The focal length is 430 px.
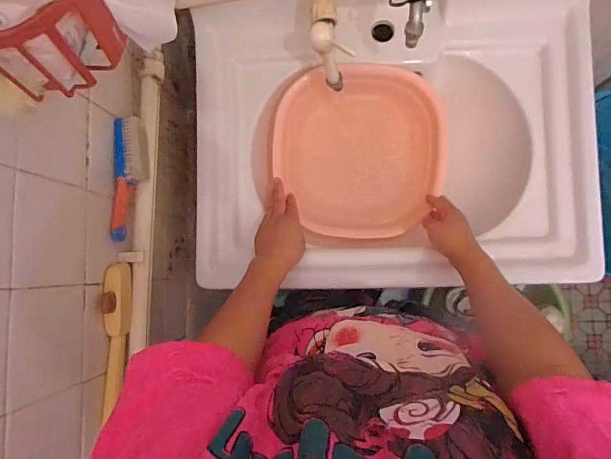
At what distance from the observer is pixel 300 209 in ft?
2.634

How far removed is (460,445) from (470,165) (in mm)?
600

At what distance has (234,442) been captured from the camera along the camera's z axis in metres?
0.295

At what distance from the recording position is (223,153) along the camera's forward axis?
2.269 ft

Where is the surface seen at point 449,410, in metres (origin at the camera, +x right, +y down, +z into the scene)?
(0.105, 0.132, 0.314)

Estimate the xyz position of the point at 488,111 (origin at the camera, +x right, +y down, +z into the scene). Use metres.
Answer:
(0.309, -0.199, 0.729)

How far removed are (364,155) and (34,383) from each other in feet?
1.957

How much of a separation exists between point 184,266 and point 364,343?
0.462 m

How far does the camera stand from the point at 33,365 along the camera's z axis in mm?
412

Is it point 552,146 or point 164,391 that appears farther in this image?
point 552,146

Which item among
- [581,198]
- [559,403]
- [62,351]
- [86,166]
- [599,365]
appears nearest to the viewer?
[559,403]

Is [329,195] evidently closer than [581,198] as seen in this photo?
No

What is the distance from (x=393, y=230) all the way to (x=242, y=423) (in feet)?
1.502

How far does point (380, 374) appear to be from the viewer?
14.49 inches

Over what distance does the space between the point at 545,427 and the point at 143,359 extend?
336 millimetres

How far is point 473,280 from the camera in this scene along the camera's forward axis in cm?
52.7

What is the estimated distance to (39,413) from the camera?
16.50 inches

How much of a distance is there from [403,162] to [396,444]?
1.827 ft

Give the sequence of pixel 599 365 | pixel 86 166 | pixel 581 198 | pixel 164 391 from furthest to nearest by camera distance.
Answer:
pixel 599 365, pixel 581 198, pixel 86 166, pixel 164 391

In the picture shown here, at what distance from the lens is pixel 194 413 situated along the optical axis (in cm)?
33.6

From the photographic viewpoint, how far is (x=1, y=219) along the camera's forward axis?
37.6 centimetres

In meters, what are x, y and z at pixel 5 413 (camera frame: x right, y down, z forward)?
(-0.263, 0.161, 0.377)
